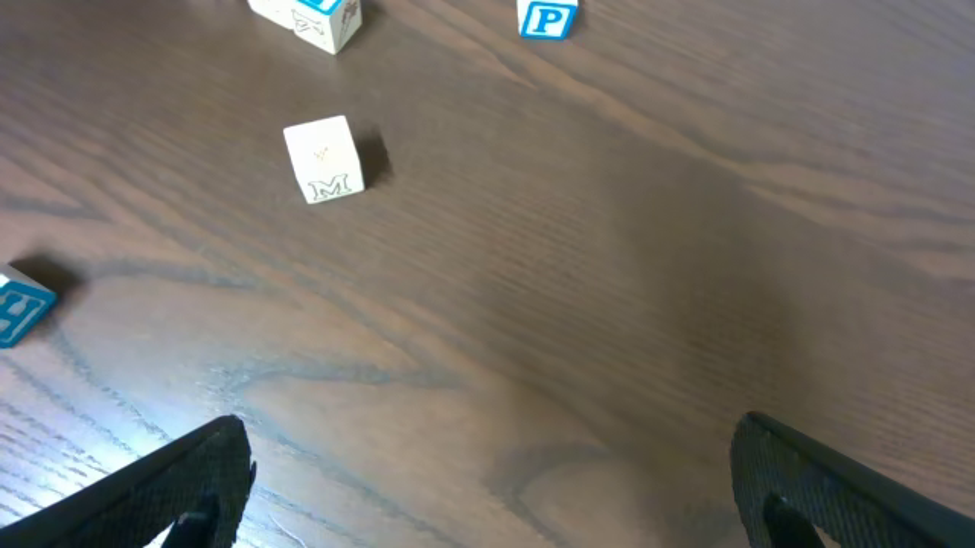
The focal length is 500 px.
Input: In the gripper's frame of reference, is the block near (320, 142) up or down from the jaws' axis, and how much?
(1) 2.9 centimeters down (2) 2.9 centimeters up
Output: 2
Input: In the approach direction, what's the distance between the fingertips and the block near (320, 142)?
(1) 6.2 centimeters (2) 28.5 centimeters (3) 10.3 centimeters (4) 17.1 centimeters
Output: 4
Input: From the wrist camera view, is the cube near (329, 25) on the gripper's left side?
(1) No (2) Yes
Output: 2
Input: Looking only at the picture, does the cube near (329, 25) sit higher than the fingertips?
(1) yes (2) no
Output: 1
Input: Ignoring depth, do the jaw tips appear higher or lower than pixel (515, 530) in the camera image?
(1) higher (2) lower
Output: 1
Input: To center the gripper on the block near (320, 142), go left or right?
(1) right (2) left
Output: 2
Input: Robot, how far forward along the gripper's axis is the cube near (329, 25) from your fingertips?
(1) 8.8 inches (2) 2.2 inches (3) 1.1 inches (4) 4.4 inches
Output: 1
